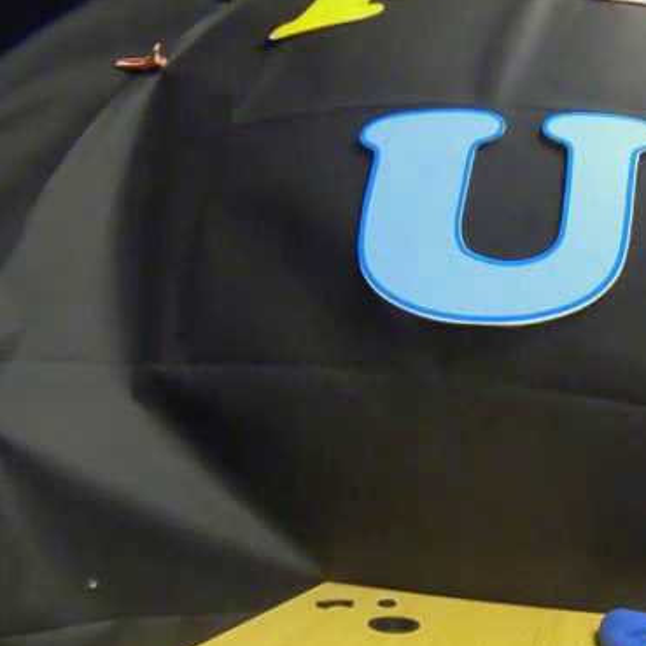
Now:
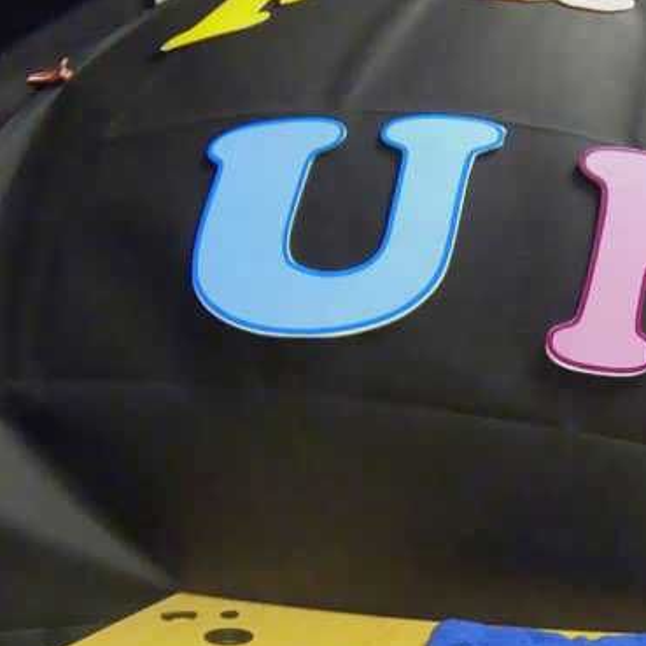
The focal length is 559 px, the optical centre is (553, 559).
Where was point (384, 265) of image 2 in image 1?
[561, 256]
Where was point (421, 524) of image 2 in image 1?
[594, 514]
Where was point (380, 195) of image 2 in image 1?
[551, 188]
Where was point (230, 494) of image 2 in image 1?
[396, 480]
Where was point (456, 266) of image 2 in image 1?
[632, 260]
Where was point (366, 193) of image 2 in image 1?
[536, 186]
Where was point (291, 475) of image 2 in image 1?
[463, 462]
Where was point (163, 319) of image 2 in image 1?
[323, 305]
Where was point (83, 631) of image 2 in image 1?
[223, 616]
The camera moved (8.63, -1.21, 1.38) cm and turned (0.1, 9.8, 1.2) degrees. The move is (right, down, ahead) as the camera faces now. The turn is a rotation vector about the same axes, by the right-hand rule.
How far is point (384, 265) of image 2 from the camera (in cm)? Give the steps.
In image 1: (561, 256)
Lens distortion: too large to triangulate
Depth ≈ 48.4 cm
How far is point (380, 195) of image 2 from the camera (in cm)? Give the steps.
In image 1: (551, 188)
Lens distortion: too large to triangulate
Depth ≈ 45.2 cm
